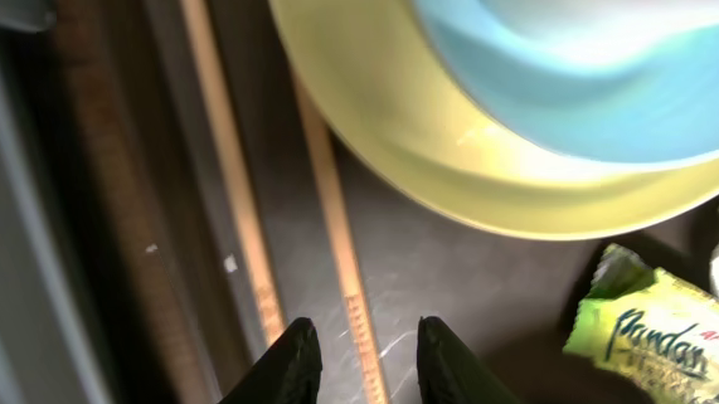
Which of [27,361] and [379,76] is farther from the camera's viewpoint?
[379,76]

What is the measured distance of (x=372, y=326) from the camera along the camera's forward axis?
15.5 cm

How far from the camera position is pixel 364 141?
0.13m

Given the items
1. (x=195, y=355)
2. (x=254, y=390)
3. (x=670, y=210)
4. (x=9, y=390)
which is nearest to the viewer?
(x=254, y=390)

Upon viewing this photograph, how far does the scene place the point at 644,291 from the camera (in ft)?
0.47

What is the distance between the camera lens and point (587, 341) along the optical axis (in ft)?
0.50

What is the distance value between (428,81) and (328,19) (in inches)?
1.52

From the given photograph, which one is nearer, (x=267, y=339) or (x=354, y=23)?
(x=354, y=23)

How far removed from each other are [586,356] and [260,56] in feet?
0.54

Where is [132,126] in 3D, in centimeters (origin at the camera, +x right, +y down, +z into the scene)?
(-7.9, -2.6, 14.1)

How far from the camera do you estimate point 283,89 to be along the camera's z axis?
0.461 feet

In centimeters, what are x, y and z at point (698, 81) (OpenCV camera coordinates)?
(10.1, -3.6, 12.0)

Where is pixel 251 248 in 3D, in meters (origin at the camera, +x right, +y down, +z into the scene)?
(-0.039, 0.017, 0.149)

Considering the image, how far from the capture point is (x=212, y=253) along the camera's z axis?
149 mm

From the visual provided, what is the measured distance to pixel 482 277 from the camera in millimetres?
152

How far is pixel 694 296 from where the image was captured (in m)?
0.14

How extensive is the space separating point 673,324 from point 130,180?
20.5 cm

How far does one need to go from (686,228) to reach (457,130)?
9.5 centimetres

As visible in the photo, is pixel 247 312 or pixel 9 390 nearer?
pixel 9 390

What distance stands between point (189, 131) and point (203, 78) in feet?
0.06

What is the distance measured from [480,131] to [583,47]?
42 mm

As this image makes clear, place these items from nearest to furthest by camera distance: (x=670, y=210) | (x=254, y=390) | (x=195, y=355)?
(x=254, y=390), (x=670, y=210), (x=195, y=355)

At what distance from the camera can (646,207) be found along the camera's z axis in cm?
13.5
